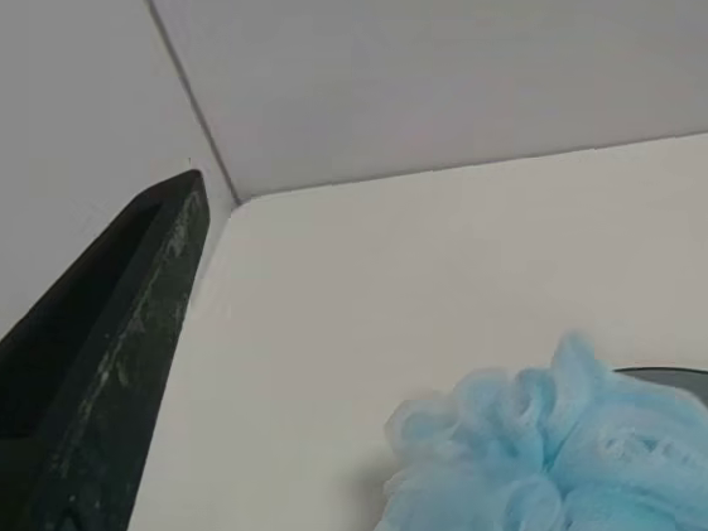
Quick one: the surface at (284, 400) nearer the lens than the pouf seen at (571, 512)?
no

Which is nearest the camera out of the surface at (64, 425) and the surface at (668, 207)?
the surface at (64, 425)

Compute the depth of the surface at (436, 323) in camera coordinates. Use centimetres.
about 49.3 cm

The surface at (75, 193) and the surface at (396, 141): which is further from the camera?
the surface at (396, 141)

